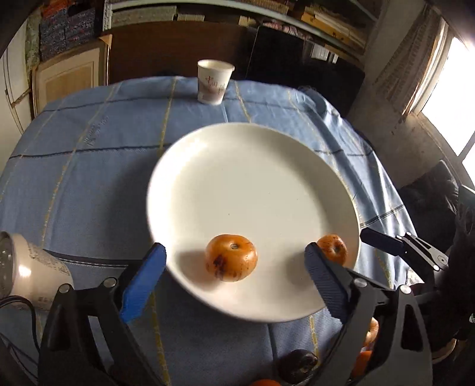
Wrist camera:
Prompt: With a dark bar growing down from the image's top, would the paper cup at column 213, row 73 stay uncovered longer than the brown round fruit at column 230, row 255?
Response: No.

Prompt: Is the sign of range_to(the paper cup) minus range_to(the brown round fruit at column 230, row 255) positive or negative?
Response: Positive.

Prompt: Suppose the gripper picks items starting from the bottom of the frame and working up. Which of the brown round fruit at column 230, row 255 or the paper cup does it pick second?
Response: The paper cup.

